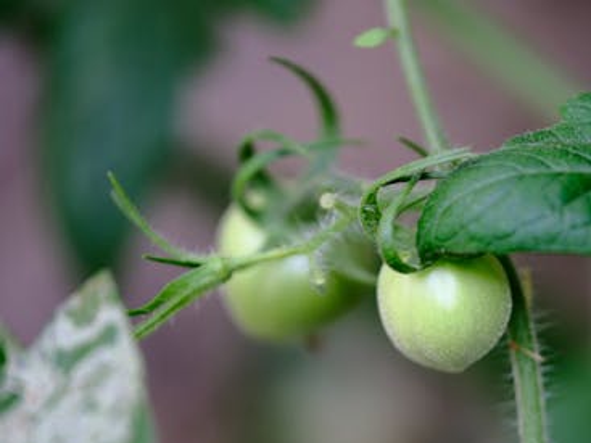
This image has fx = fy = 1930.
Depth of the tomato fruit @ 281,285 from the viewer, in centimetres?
31.2 centimeters
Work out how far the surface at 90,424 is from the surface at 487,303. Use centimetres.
6.1 centimeters
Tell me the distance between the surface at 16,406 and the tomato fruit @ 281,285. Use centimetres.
4.8 centimeters
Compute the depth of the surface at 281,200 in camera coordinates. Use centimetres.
31.0 centimeters
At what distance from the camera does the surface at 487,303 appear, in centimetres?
26.7 centimeters
